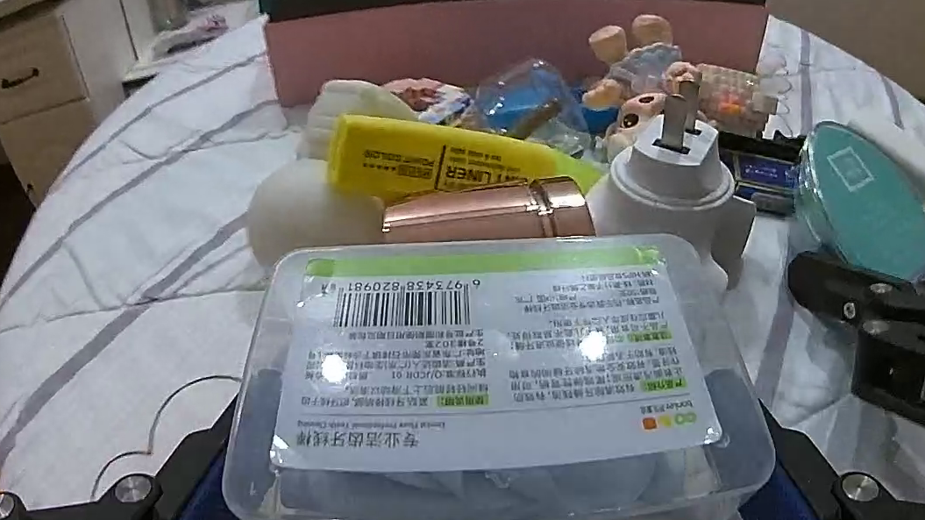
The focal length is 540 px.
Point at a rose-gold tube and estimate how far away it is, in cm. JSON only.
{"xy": [496, 210], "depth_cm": 13.5}
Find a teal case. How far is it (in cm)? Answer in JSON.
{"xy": [864, 201], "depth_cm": 15.7}
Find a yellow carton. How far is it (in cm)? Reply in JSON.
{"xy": [417, 166], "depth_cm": 15.1}
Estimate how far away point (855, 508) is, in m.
0.061
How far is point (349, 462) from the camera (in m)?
0.074
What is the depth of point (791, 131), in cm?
24.6
